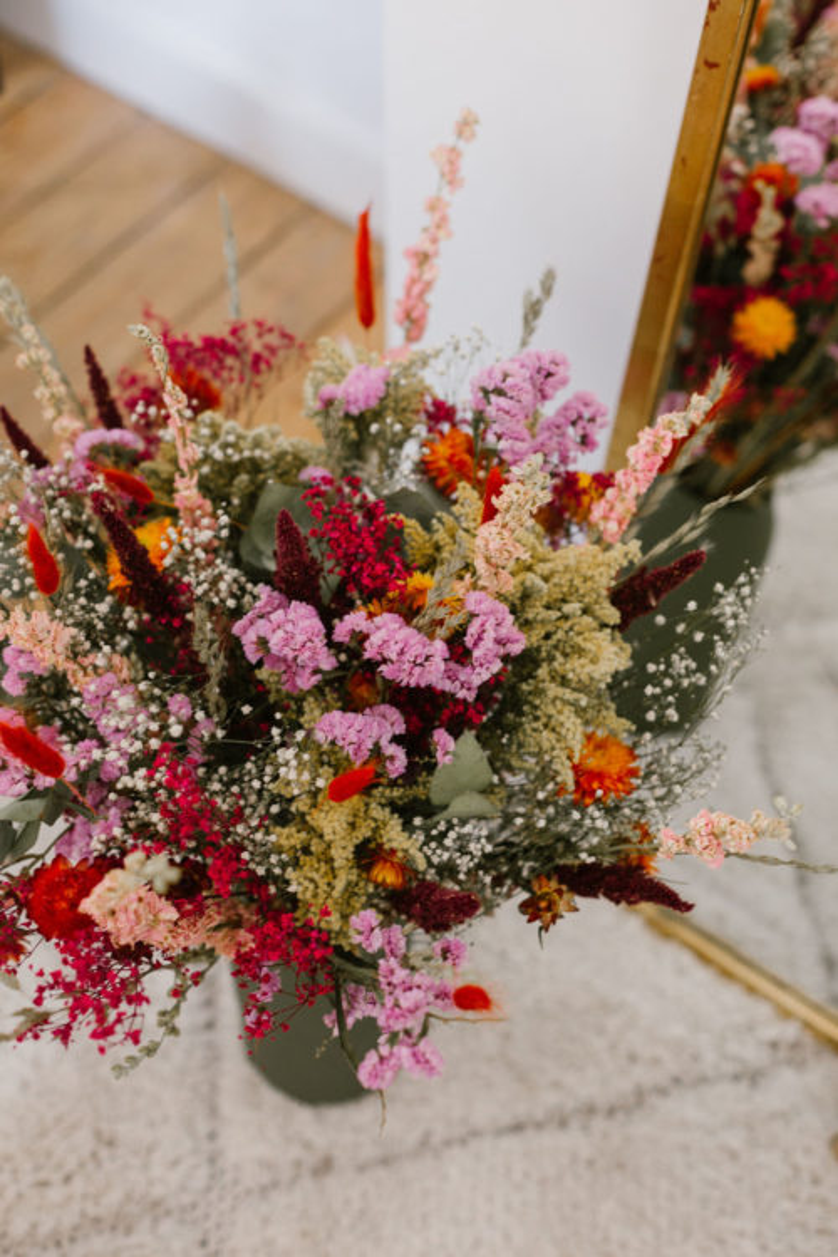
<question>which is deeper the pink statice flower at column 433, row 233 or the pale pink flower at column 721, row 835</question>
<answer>Between the pink statice flower at column 433, row 233 and the pale pink flower at column 721, row 835, the object deeper in the scene is the pink statice flower.</answer>
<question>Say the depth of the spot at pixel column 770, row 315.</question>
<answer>The camera sees the spot at pixel column 770, row 315 at a depth of 105.9 cm.</answer>
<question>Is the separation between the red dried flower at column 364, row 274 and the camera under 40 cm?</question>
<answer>No</answer>
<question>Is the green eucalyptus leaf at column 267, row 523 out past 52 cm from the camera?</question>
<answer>Yes</answer>
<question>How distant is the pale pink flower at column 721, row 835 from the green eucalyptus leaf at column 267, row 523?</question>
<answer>As the crow flies, the green eucalyptus leaf at column 267, row 523 to the pale pink flower at column 721, row 835 is 28.7 cm.</answer>
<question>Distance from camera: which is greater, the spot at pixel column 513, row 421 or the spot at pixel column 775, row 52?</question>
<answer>Of the spot at pixel column 513, row 421 and the spot at pixel column 775, row 52, the one sitting further away is the spot at pixel column 775, row 52.</answer>
